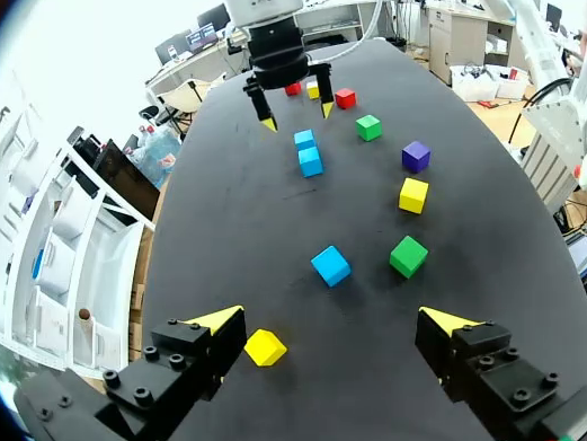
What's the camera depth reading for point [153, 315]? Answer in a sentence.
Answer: Its depth is about 0.334 m.
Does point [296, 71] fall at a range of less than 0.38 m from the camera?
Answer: Yep.
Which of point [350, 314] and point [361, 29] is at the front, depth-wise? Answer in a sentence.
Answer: Point [350, 314] is the nearer one.
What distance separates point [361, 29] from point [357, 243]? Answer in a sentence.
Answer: That's roughly 2.906 m.
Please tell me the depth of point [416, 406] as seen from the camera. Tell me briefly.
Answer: Approximately 0.163 m.
